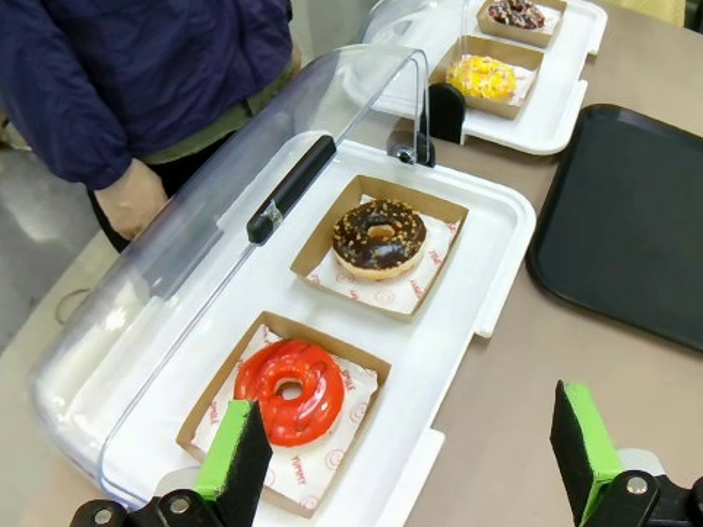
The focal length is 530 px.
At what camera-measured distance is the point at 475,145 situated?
2.066 feet

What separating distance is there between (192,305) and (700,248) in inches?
21.25

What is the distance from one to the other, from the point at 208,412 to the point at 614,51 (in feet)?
2.648

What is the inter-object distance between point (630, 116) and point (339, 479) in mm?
600

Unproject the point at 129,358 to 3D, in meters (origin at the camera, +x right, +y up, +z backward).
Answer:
(-0.125, -0.054, -0.278)

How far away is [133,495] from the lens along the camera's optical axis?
38.8 cm

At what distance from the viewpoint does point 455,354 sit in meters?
0.456

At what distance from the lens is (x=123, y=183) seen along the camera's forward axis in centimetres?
64.4

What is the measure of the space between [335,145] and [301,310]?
19.7 centimetres

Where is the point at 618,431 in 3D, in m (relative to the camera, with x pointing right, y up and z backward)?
(0.232, -0.149, -0.407)

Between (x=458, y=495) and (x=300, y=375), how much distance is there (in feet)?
0.528

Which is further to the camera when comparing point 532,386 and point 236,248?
point 532,386

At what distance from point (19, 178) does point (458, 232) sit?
88.81 inches

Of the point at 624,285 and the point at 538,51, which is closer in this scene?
the point at 624,285

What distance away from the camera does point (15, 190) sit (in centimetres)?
201.9

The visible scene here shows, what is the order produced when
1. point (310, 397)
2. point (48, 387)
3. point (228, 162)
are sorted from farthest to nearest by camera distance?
point (310, 397)
point (228, 162)
point (48, 387)

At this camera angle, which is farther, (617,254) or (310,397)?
(617,254)

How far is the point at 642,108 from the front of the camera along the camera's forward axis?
0.666 metres

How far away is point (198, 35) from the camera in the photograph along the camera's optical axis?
59.2cm

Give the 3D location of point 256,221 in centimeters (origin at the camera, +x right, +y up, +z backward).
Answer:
(-5.6, 2.5, -30.8)

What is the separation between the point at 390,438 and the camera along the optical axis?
16.45 inches

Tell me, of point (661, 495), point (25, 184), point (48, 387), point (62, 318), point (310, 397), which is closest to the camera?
point (661, 495)

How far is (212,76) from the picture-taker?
2.087ft
